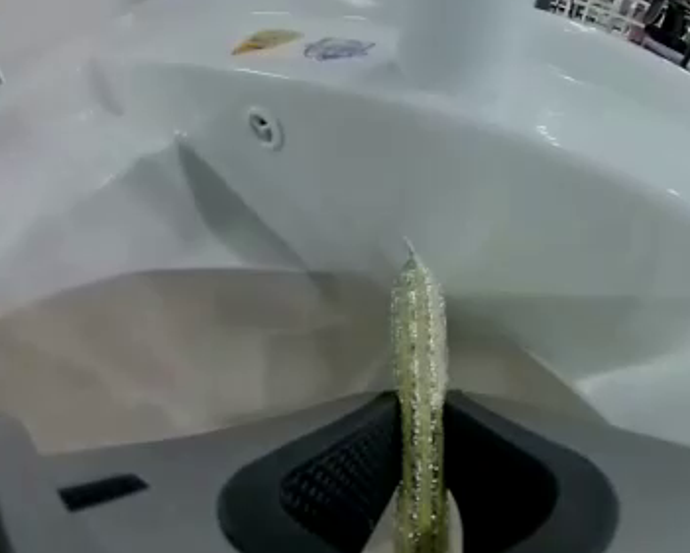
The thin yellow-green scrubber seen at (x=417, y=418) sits 98 mm from the camera.
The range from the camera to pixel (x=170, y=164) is 207 mm.
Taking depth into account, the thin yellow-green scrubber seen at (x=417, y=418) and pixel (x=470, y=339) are 65 mm apart.
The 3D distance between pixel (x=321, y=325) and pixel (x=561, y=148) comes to 164 mm.
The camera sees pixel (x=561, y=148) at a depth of 73 mm.
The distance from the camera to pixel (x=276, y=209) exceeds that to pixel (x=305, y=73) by 79 mm.
